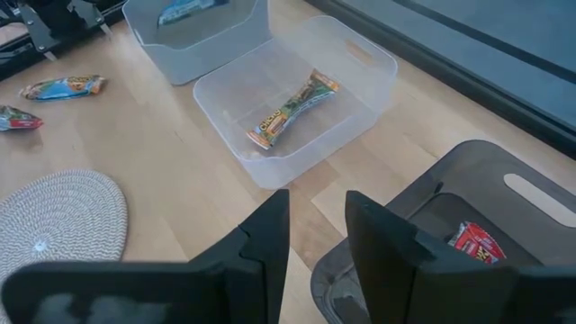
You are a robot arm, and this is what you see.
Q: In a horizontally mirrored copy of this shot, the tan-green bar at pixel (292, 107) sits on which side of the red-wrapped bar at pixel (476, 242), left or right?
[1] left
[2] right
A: [2]
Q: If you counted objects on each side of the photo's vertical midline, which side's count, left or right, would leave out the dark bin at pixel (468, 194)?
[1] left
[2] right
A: [1]
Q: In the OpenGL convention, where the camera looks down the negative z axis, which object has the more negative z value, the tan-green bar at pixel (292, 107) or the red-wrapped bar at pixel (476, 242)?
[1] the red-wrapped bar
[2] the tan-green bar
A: [2]
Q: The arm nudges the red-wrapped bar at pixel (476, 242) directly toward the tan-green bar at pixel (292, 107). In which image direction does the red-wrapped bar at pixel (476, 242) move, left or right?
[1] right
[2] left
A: [2]
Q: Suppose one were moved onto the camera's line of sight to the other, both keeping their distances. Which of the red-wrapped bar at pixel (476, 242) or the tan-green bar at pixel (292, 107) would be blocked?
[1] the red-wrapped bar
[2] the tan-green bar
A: [2]
